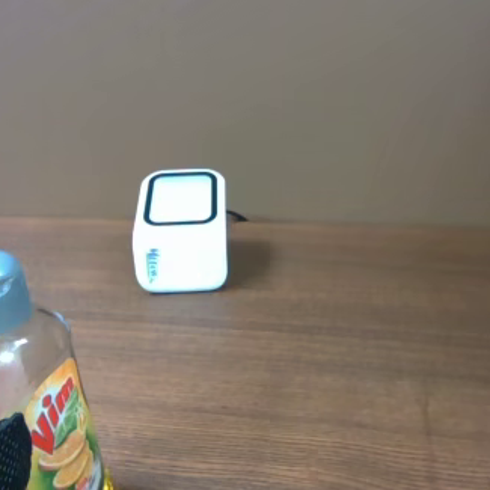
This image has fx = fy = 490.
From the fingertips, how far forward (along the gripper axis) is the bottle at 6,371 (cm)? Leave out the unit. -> 8.9
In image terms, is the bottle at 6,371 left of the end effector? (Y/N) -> Y
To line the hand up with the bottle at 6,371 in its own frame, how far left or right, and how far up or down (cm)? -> 10.5 to the left / 5.0 down
